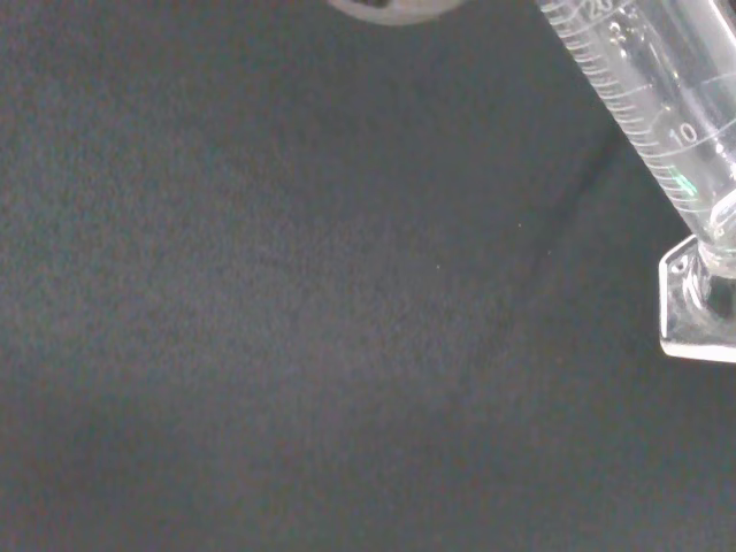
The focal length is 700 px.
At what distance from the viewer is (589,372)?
1.192 feet

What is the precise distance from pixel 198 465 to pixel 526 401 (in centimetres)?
16.7

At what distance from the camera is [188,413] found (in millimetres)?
334

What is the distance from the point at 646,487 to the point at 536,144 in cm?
21.0

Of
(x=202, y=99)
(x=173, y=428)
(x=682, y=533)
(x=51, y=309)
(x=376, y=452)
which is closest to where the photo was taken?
(x=202, y=99)

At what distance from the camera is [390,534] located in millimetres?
378

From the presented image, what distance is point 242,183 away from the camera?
0.301 meters

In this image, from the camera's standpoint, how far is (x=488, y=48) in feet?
0.977

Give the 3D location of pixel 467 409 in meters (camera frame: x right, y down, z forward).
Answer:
(0.049, 0.068, 0.359)

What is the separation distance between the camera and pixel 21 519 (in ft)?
1.112

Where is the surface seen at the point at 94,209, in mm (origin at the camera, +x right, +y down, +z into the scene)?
(-115, -28, 295)

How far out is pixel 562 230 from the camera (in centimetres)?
33.3

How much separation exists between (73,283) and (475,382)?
0.194 m

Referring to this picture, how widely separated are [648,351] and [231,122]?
0.776 feet

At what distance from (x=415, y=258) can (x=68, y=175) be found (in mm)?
152

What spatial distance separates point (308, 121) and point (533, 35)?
101mm

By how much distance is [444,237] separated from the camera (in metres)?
0.325

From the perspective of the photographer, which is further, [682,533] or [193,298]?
[682,533]

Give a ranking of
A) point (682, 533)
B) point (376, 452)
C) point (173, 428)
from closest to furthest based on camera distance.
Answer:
point (173, 428) < point (376, 452) < point (682, 533)

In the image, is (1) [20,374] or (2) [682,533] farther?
(2) [682,533]

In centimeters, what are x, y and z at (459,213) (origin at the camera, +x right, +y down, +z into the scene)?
(4.0, -2.9, 32.2)

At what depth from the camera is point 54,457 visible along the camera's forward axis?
1.085 ft

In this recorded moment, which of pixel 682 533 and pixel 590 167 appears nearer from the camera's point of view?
pixel 590 167
